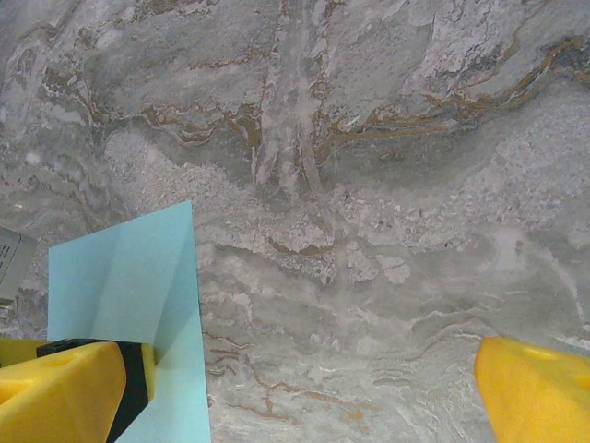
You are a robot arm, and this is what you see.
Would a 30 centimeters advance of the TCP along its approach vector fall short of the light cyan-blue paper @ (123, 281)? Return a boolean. false
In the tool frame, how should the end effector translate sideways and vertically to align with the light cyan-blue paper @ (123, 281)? left by 13.1 centimeters, down by 8.5 centimeters
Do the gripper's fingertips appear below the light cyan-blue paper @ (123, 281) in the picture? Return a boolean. true
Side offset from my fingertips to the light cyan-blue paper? left by 13.1 centimeters
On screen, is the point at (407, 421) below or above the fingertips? below
